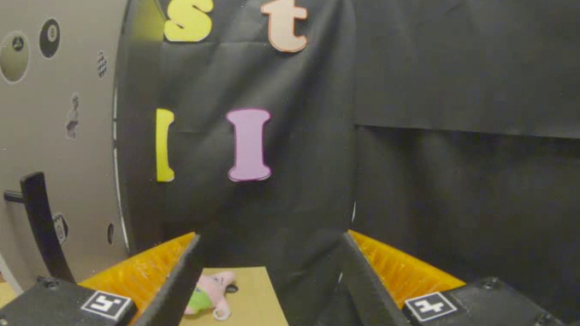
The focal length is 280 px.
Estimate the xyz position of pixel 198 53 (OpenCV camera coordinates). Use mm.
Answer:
(-353, -482, 965)

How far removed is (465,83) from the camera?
612mm

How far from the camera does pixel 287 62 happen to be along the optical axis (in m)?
1.059

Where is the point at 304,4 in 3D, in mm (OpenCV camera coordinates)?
(73, -763, 1011)

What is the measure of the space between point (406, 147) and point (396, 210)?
27.5cm

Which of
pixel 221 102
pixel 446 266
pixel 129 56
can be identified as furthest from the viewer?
pixel 221 102

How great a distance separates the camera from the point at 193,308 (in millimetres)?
676

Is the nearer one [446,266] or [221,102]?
[446,266]

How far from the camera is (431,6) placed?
64.4 centimetres

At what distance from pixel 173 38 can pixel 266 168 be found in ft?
2.360

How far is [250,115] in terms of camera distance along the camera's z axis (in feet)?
3.504

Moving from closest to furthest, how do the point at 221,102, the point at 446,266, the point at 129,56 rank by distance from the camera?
the point at 129,56 < the point at 446,266 < the point at 221,102

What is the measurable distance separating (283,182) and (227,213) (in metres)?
0.280

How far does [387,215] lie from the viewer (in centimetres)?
103.5

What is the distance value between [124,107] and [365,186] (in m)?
0.968

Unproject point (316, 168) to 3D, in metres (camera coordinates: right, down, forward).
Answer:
(0.114, 0.026, 1.184)

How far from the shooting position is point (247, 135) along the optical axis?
1.084 meters

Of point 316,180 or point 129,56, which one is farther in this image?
point 316,180

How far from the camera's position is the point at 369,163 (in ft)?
3.661

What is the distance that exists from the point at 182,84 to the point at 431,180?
97.4cm

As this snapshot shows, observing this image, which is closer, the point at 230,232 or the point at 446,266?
the point at 446,266

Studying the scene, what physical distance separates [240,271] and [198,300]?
29.3 centimetres

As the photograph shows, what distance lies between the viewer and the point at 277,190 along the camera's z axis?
1170 millimetres
